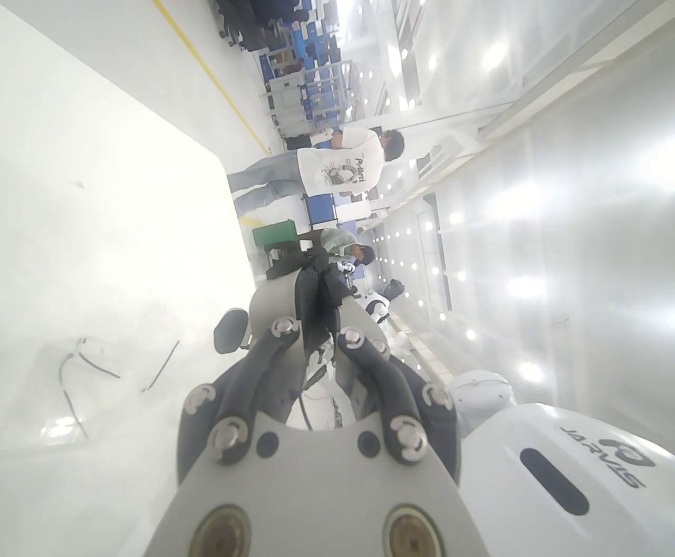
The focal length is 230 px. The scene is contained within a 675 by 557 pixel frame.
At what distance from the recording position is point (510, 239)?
3.738 meters

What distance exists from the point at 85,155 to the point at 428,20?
640.9 cm

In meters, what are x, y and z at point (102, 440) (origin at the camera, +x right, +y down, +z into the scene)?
(-0.250, 0.184, 0.265)

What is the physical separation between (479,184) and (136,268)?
505.3 cm

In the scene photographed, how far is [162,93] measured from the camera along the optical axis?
5.201ft

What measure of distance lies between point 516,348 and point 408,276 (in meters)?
2.878

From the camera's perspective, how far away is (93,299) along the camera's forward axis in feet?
0.941

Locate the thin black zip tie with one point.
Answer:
(162, 368)

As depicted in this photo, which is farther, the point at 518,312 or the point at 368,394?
the point at 518,312

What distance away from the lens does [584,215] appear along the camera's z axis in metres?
2.799

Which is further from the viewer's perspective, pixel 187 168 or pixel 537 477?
pixel 187 168

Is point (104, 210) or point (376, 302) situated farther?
point (376, 302)

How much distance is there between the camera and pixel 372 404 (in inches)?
2.97

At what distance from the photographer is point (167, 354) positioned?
37.9 cm

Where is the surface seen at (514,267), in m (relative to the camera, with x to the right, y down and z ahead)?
(3.032, -0.153, 3.760)

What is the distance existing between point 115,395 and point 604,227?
420.4 cm

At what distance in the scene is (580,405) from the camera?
3.199 metres

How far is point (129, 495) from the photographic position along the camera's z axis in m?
0.280
